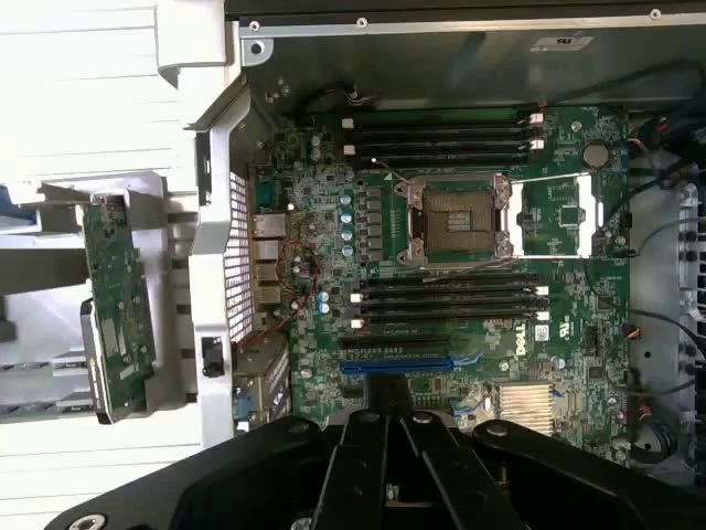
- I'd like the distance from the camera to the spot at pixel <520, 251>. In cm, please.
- Approx. 34.9 centimetres.
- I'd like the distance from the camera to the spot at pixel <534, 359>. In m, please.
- Approx. 0.363 metres.
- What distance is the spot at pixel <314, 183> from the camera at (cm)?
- Approx. 35.7 centimetres.
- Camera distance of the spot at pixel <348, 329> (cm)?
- Approx. 36.3 centimetres.
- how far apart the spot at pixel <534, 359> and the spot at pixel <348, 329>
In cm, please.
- Approx. 15.9 centimetres.
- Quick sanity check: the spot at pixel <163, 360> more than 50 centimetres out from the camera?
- Nope.
